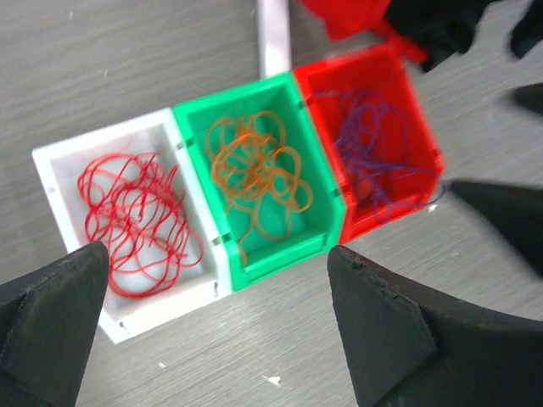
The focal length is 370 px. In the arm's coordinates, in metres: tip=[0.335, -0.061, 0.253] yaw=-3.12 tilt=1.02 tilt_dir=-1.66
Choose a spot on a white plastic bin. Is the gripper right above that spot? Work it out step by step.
White plastic bin: pixel (147, 135)
Where the gripper would land: (180, 255)
Offset right in the picture ≈ -0.035 m
Offset up in the picture ≈ 0.104 m
Picture right, in the arm's axes = (cos(yaw), sin(yaw)) = (cos(-3.12), sin(-3.12)) = (-1.000, -0.022)
Picture up, in the arm's axes = (-sin(yaw), cos(yaw)) = (0.022, -1.000)
Move = offset right × picture right + offset up × picture up = -0.035 × (-1.000, -0.022) + 0.104 × (0.022, -1.000) = (0.037, -0.103) m
New position = tip + move = (0.335, -0.061) + (0.037, -0.103) = (0.372, -0.164) m
Distance to move = √(0.037² + (-0.103)²) = 0.109 m
Lined up (within 0.02 m)? 0.109 ≥ 0.02, so no
